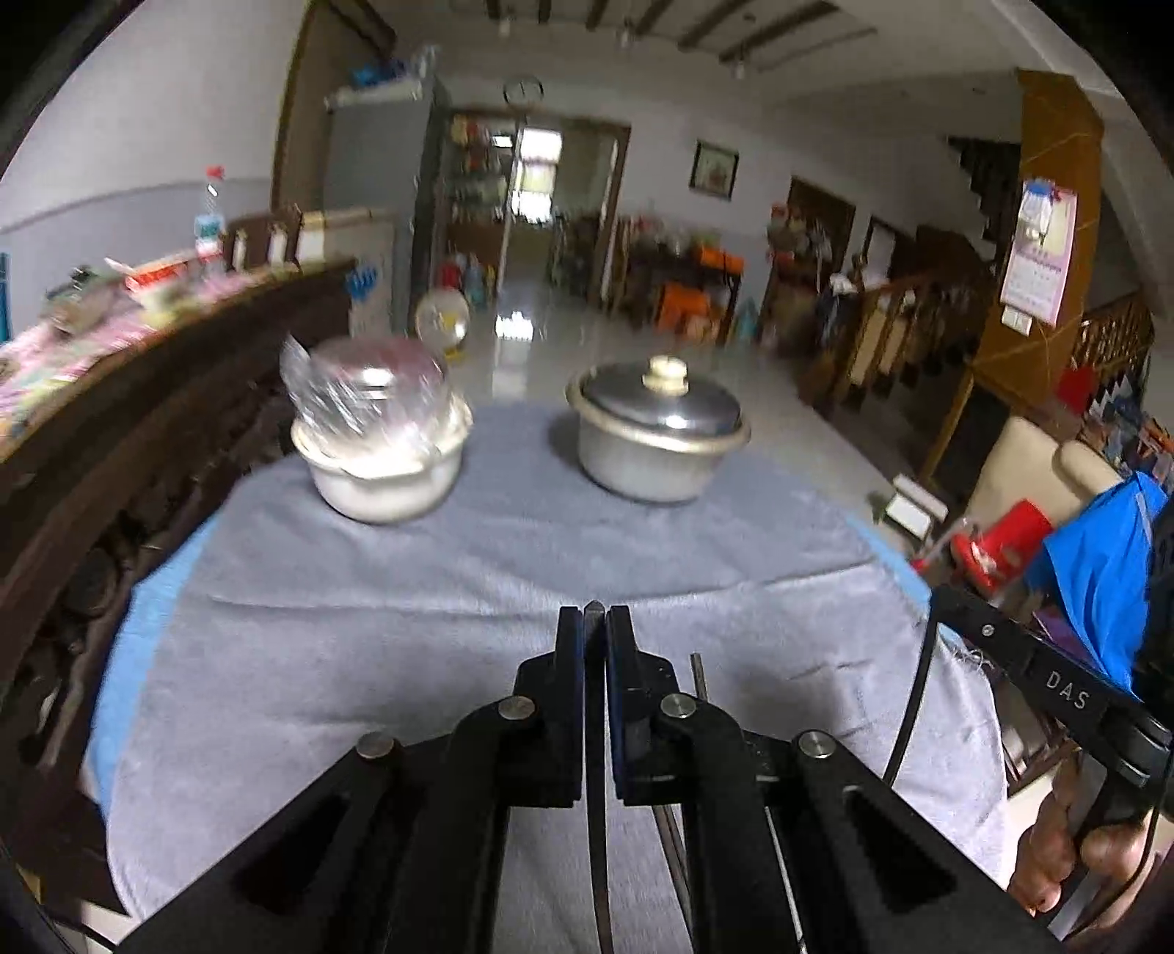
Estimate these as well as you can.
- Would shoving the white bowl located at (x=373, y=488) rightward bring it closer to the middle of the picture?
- yes
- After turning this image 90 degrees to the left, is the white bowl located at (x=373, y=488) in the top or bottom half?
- bottom
